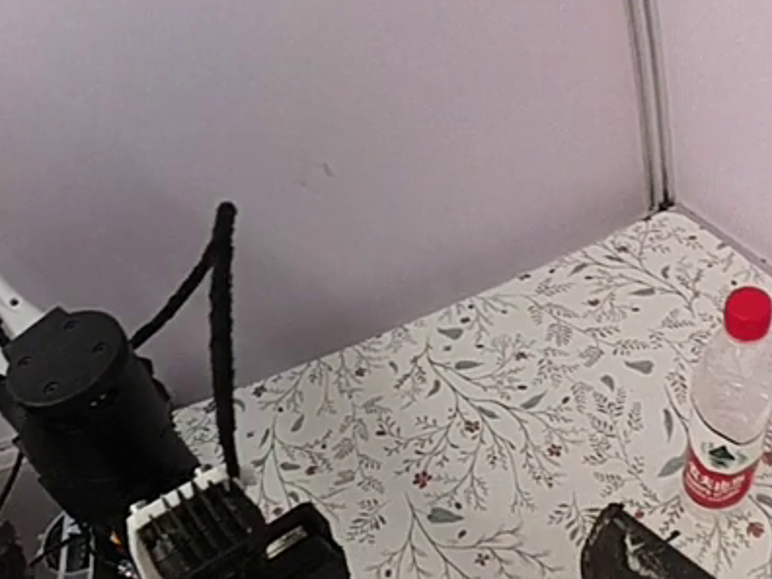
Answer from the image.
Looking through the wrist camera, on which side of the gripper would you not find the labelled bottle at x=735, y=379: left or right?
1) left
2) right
1)
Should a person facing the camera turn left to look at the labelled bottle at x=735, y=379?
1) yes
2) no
1)
